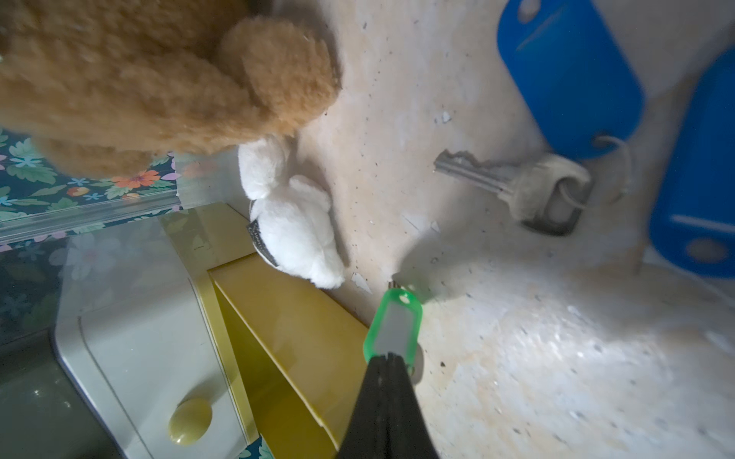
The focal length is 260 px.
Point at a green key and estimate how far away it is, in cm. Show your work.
Location: (393, 321)
Opposite edges: (373, 320), (418, 333)
Apparent size = √((418 − 373)² + (333 − 320)²) = 47 px
True size ≈ 2.1 cm
Distance from the camera = focal length × true size / apparent size = 260 × 2.1 / 47 = 11.6 cm
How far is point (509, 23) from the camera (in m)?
0.076
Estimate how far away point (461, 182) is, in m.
0.102
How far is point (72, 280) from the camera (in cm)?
19.8
